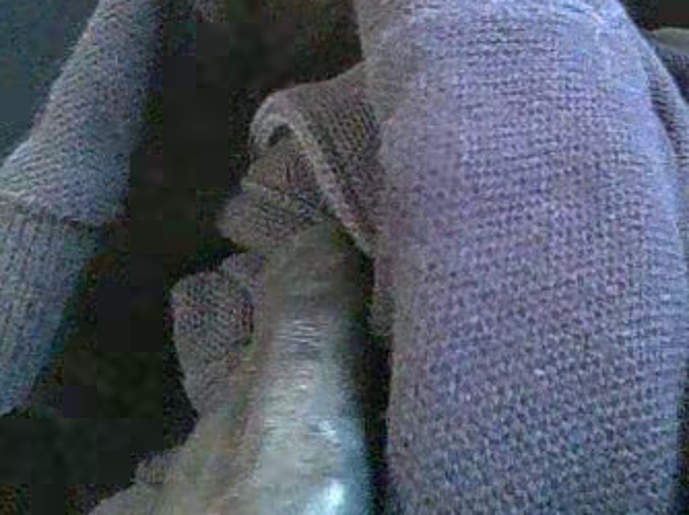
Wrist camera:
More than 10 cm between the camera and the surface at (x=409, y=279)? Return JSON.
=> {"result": false}
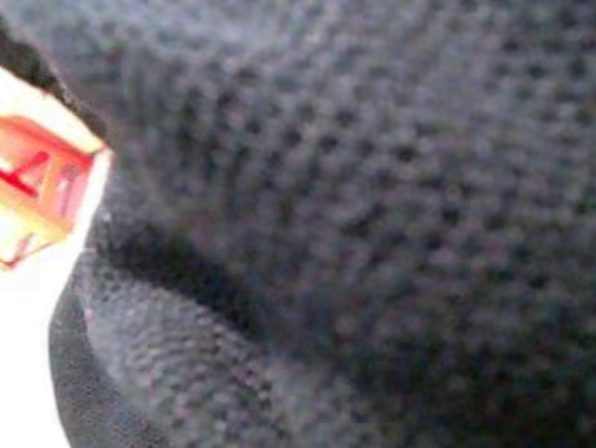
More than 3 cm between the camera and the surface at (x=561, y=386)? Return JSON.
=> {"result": true}
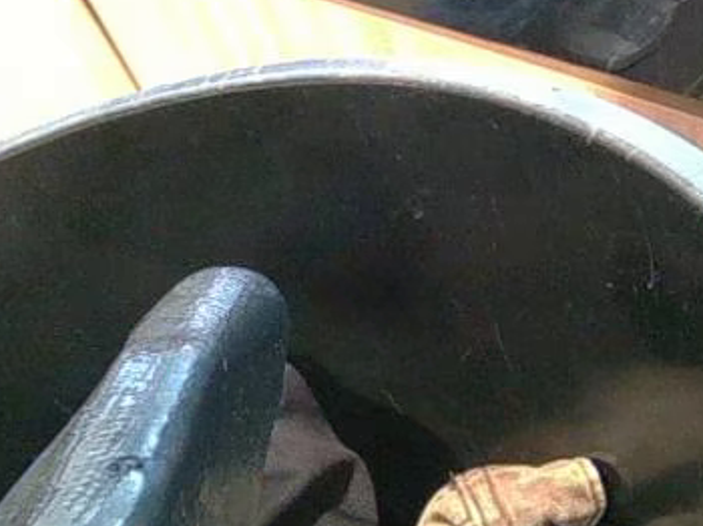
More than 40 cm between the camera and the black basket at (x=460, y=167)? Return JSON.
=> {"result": false}
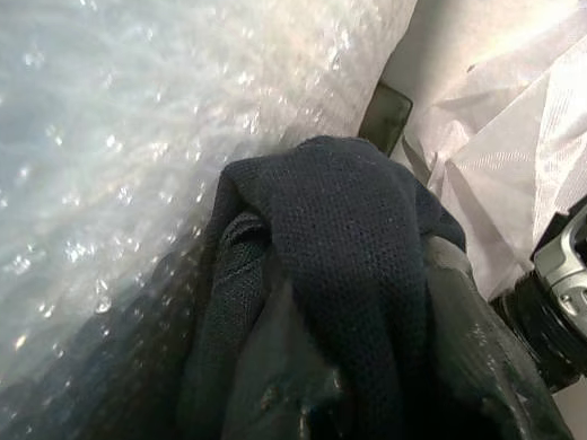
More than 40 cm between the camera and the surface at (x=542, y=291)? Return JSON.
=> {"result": false}
